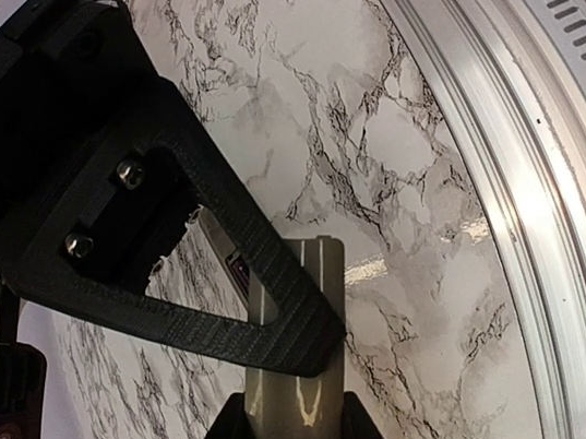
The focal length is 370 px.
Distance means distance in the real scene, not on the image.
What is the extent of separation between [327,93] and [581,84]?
0.177 metres

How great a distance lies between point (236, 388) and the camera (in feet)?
1.007

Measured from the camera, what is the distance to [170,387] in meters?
0.362

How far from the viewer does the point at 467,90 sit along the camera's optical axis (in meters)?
0.205

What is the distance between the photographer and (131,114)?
0.082 metres

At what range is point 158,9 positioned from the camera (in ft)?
1.315

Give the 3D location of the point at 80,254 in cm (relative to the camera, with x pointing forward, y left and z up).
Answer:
(7.6, 5.0, -0.8)

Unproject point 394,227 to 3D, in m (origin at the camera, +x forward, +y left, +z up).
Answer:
(0.233, -0.066, -0.005)

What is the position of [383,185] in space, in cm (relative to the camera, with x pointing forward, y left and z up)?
(23.8, -6.0, 2.3)

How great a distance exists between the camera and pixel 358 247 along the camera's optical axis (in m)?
0.247

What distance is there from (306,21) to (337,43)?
1.61 inches

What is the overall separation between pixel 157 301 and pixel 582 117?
0.231 m

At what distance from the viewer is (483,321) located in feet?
0.647

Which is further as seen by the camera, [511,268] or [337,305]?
[511,268]

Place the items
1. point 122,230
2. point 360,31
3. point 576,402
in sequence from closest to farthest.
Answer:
point 122,230 → point 576,402 → point 360,31

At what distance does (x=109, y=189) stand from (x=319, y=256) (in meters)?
0.053

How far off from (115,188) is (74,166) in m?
0.012

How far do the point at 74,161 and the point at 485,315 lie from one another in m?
0.219

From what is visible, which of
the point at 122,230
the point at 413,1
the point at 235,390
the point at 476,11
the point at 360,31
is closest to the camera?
the point at 122,230

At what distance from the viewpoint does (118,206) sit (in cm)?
8.3

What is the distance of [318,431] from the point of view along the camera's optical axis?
0.250 ft

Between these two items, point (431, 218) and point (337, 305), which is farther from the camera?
point (431, 218)

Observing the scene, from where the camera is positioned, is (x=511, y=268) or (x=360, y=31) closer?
(x=511, y=268)
